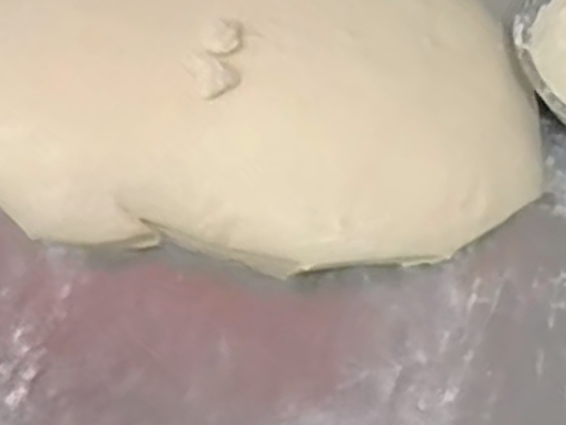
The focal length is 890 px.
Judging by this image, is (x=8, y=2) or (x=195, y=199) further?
(x=8, y=2)

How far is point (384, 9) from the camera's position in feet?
2.07

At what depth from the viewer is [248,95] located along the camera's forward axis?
0.58 metres

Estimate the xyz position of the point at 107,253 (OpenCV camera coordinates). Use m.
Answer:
(-0.114, 0.027, 0.574)

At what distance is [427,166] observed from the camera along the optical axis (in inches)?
22.85

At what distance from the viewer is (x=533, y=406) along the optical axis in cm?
56.1

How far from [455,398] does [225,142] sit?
21.5cm

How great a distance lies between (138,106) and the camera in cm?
56.8

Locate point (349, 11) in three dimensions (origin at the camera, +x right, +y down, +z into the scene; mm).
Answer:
(47, -143, 625)

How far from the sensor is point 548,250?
0.61 metres

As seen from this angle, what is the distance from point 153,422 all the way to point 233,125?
0.625ft

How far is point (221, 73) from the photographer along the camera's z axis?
0.58 m

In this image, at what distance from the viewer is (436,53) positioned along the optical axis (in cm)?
62.3

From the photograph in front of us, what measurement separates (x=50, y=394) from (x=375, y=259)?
0.22 metres

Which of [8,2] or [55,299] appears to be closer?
[55,299]

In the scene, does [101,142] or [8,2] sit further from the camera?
[8,2]

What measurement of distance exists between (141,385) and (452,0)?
1.161ft

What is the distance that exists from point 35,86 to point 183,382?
0.22 m

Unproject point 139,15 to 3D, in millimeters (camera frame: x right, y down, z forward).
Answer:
(-99, -136, 604)

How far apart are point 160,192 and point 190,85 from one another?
7.4 cm

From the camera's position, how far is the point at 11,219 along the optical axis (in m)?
0.57
